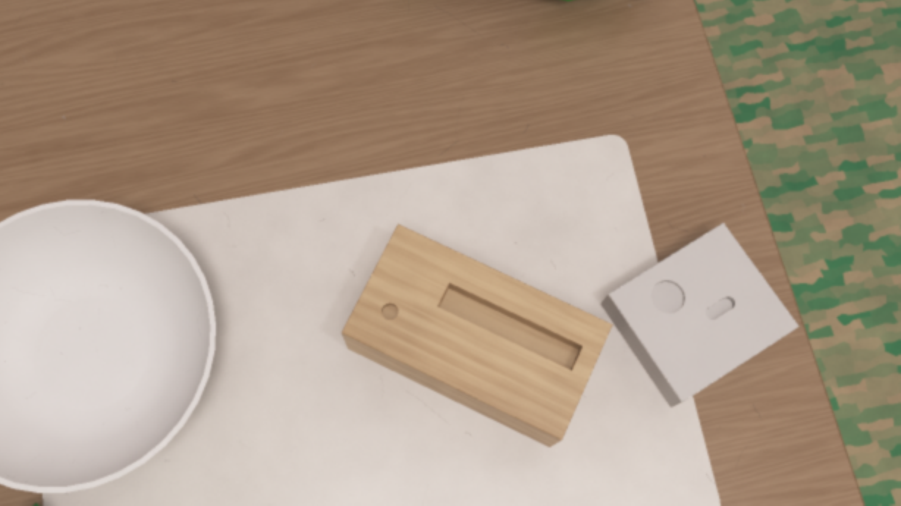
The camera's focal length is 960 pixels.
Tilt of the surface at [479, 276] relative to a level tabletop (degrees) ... 0
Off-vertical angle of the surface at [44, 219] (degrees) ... 26
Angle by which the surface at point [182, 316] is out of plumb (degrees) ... 48
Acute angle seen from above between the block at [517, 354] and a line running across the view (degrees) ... 26
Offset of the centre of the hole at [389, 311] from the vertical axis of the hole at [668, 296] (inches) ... 6
